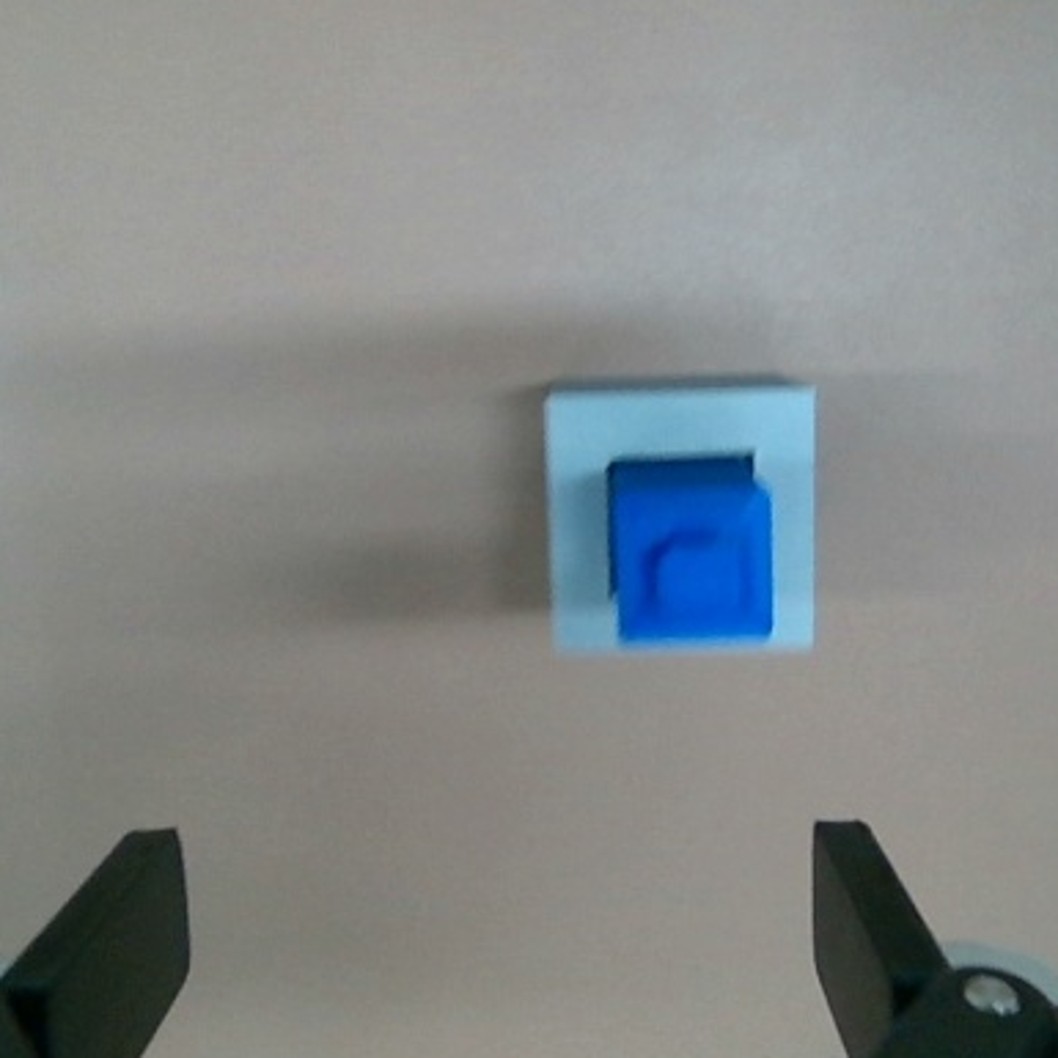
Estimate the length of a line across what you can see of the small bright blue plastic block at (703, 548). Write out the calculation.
Real size ≈ 4.8 cm
Edge pixels: (610, 551), (769, 546)
Apparent size = sqrt((769 - 610)^2 + (551 - 546)^2) = 159 px
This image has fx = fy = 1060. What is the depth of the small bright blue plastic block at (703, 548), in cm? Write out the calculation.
Distance from the camera = focal length * real size / apparent size = 1060 * 4.8 / 159 = 32.0 cm
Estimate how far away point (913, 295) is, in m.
0.428
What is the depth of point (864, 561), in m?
0.445
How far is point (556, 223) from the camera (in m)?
0.428
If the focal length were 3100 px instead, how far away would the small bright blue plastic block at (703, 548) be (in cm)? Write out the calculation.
Distance from the camera = focal length * real size / apparent size = 3100 * 4.8 / 159 = 93.6 cm
